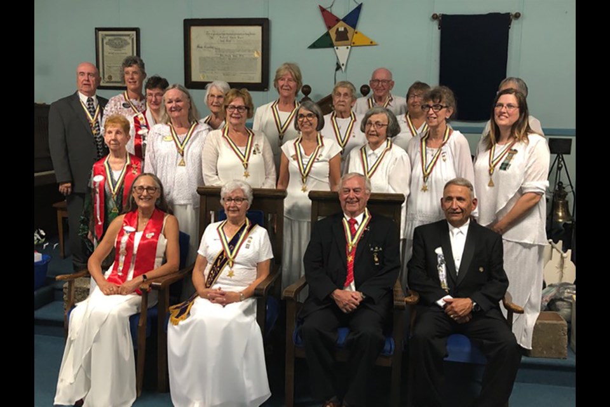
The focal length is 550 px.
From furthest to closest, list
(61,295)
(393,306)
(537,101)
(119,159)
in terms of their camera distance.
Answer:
1. (537,101)
2. (61,295)
3. (119,159)
4. (393,306)

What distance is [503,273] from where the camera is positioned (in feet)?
10.5

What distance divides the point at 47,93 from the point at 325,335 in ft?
19.2

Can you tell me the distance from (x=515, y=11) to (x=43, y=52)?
579cm

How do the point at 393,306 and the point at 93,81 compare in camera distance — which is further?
the point at 93,81

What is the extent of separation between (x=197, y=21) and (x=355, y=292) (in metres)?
4.65

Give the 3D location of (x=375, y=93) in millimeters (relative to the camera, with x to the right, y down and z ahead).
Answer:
(611, -953, 4777)

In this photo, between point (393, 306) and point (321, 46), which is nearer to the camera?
point (393, 306)

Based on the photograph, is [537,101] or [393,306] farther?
[537,101]

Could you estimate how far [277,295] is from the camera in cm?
356

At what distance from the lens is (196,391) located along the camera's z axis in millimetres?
3117

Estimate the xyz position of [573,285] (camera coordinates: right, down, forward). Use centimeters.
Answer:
(199, 61, 407)

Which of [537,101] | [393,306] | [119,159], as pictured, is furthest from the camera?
[537,101]

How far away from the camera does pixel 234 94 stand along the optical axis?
3727 millimetres

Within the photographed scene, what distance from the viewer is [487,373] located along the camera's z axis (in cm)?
295

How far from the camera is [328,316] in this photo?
10.3ft

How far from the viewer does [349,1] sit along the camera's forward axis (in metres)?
6.23

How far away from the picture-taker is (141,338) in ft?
10.6

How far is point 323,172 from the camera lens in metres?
3.80

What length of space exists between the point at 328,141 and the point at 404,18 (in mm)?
2990

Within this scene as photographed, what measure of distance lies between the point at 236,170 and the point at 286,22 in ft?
10.6

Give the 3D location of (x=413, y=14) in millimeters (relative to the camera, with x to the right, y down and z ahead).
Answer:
(1217, -2104, 6137)

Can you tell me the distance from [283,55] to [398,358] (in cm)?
439
